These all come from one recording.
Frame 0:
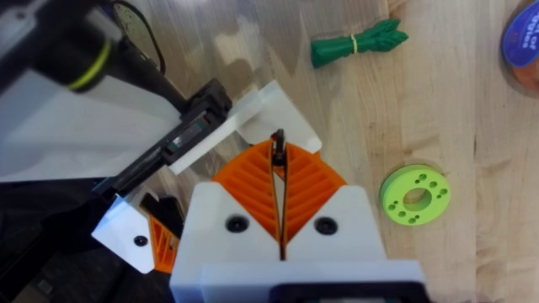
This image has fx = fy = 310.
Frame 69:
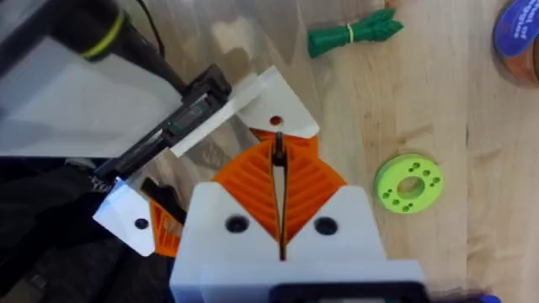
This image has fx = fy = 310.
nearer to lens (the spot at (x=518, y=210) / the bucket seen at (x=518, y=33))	the bucket seen at (x=518, y=33)
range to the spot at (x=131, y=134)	18.1 cm
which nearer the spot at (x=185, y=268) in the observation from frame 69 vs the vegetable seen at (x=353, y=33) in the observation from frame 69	the spot at (x=185, y=268) in the observation from frame 69
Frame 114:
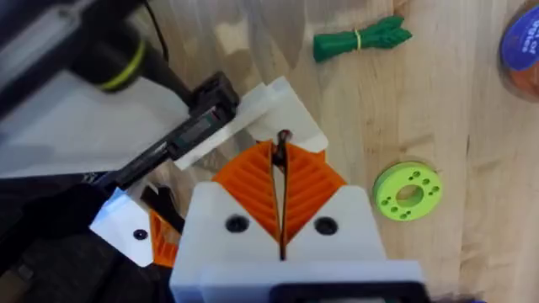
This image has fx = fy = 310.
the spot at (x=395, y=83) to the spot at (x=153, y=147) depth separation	18.9 cm
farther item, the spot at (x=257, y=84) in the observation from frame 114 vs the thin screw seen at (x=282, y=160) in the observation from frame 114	the spot at (x=257, y=84) in the observation from frame 114
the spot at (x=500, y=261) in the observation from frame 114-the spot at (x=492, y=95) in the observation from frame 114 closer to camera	the spot at (x=492, y=95) in the observation from frame 114
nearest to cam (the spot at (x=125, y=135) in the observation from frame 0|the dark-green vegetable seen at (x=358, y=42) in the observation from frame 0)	the spot at (x=125, y=135) in the observation from frame 0
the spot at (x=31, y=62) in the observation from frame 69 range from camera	9.7 cm
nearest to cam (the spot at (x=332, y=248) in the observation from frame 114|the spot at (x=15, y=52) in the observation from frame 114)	the spot at (x=15, y=52) in the observation from frame 114
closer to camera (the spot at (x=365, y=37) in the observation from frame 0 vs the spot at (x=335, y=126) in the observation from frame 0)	the spot at (x=365, y=37) in the observation from frame 0
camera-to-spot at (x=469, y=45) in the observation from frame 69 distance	36.5 cm
